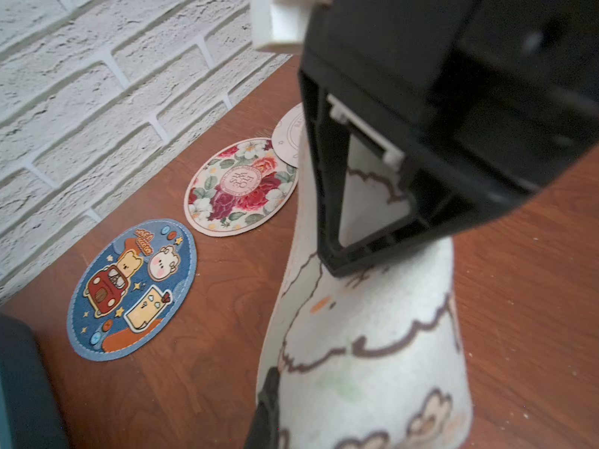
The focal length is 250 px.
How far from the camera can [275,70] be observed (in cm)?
54.6

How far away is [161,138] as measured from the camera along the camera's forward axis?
435 millimetres

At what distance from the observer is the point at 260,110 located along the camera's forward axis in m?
0.467

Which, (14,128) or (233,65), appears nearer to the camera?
(14,128)

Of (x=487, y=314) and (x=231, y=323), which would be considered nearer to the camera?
(x=487, y=314)

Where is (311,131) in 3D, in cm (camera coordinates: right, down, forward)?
(0.4, -3.0, 8.9)

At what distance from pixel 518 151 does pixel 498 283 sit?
22.2 centimetres

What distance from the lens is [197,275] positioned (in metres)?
0.295

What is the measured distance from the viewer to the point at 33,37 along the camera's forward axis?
0.291 meters

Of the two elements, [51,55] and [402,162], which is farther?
[51,55]

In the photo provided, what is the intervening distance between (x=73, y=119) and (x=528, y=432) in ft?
1.871

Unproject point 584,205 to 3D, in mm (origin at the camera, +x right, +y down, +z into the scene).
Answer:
(257, -16, 241)

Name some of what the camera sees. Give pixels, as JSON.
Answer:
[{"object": "cream cartoon coaster", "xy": [361, 350]}]

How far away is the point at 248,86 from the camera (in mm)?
515

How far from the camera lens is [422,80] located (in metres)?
0.051

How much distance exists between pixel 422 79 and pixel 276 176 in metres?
0.313

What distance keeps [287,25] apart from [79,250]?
443 mm

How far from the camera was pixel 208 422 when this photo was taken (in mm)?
209
